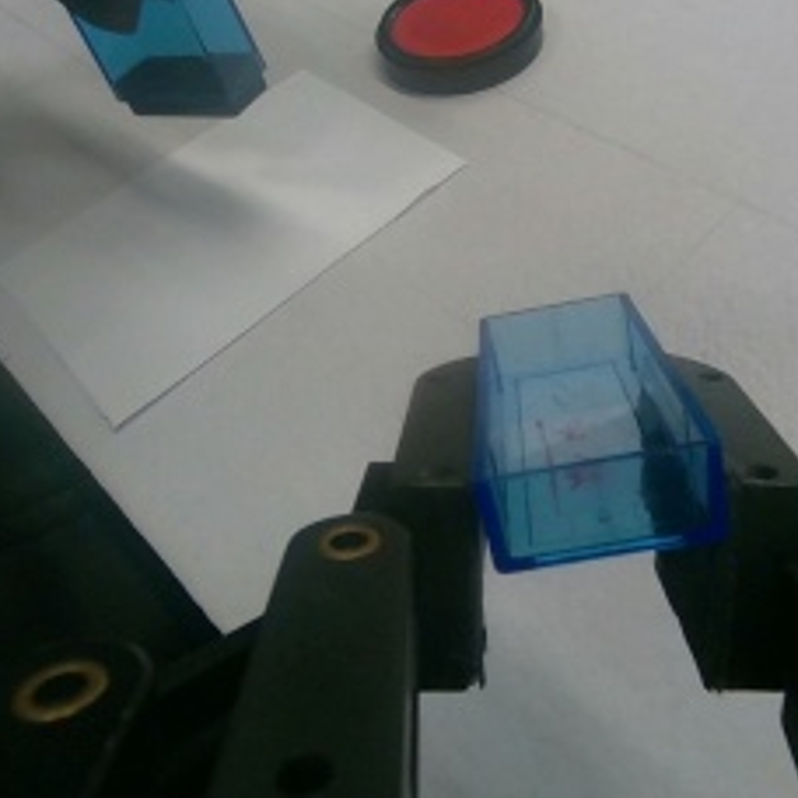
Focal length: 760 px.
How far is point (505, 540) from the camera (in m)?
0.08
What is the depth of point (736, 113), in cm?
27.3
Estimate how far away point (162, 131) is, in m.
0.32
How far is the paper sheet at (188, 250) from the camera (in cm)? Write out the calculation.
Physical size ≈ 14.6 cm
Endpoints: (56, 350), (372, 112)
Size in the image = √((372 − 56)² + (350 − 112)²) = 396 px
Depth = focal length × physical size ÷ size in the image = 760 × 14.6 ÷ 396 = 28.0 cm
